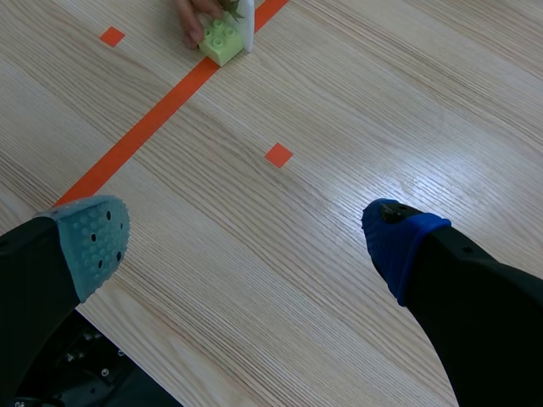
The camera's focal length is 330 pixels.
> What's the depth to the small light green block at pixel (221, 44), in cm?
Roughly 32.1 centimeters.
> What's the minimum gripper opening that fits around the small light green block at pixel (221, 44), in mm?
Around 38 millimeters, I'd say.
